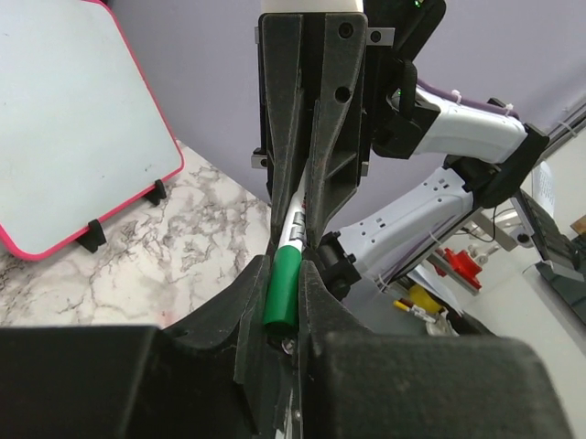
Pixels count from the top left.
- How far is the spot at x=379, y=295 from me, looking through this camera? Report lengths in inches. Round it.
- about 34 inches
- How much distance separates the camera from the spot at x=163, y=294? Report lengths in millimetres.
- about 458 millimetres
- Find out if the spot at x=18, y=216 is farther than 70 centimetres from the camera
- no
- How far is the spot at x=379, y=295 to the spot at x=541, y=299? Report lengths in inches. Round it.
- about 85 inches
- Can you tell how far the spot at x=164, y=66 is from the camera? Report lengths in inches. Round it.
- about 29 inches
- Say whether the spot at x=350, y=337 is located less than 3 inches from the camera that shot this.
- yes
